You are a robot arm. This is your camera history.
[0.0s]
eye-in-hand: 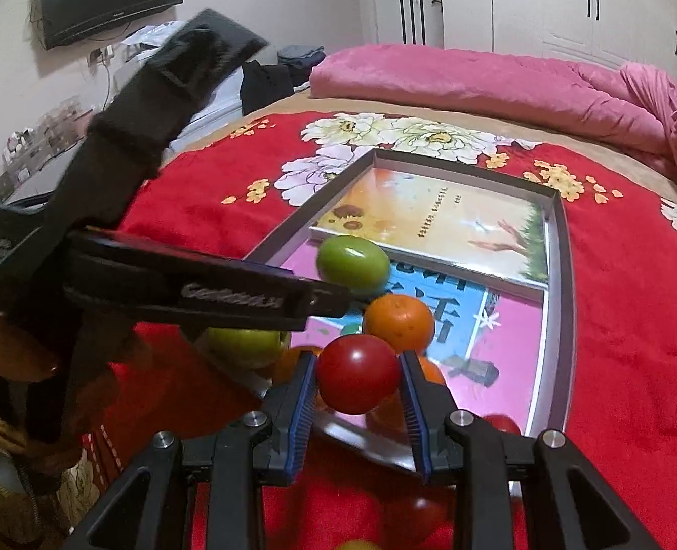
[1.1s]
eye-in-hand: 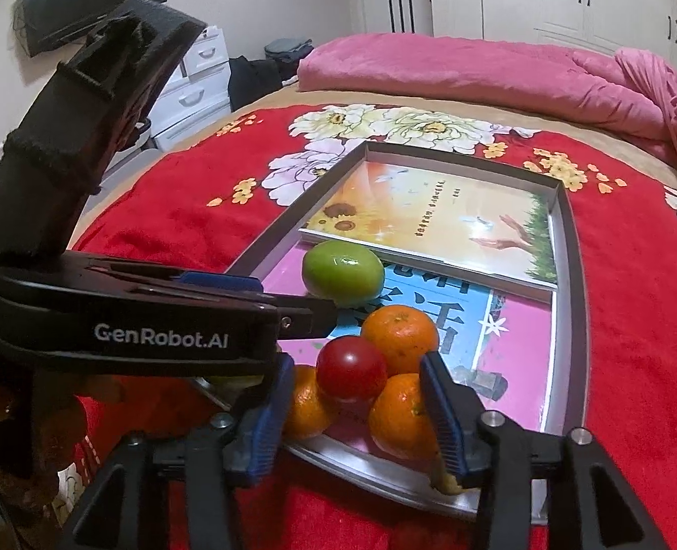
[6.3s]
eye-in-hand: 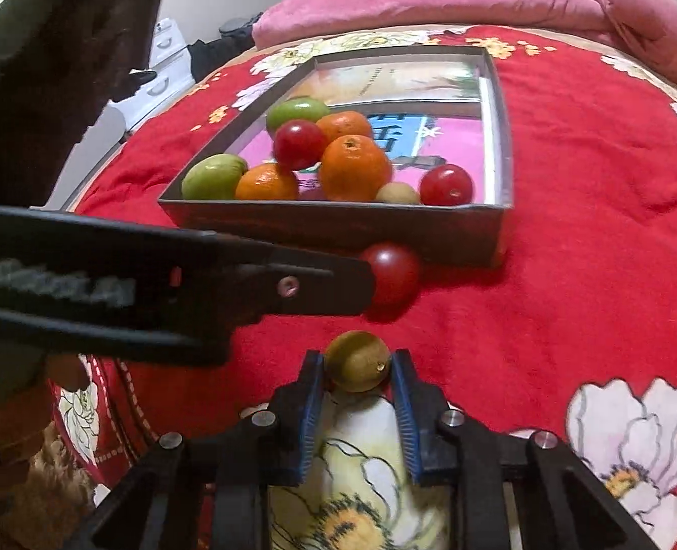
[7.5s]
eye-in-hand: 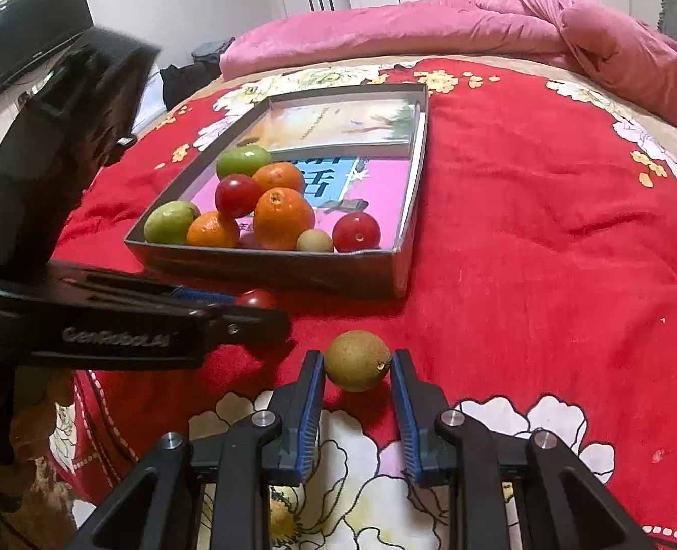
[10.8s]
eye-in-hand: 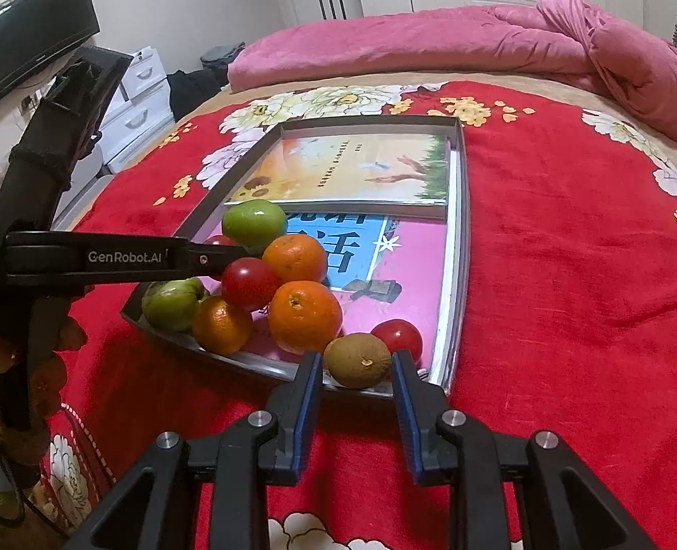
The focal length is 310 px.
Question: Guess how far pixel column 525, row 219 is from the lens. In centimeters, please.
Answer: 20.4

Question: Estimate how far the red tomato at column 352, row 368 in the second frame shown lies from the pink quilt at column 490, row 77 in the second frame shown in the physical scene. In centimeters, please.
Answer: 65.4

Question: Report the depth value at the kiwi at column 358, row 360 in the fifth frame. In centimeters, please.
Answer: 11.0

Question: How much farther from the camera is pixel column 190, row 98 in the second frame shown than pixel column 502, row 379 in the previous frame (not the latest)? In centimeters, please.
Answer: 103.6

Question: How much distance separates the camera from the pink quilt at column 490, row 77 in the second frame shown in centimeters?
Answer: 49.1

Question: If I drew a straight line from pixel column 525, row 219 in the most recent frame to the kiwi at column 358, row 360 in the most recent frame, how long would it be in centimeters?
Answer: 18.1

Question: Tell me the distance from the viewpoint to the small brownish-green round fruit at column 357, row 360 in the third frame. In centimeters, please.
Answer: 11.0

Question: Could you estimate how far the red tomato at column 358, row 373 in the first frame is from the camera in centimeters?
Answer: 10.3

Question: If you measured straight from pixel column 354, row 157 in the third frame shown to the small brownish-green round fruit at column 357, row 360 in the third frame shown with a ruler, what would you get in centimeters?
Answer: 9.8

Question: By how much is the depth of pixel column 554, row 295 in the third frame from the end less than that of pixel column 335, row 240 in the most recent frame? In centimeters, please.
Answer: 12.5

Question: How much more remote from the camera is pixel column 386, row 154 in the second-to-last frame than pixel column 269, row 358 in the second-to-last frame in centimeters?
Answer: 10.2

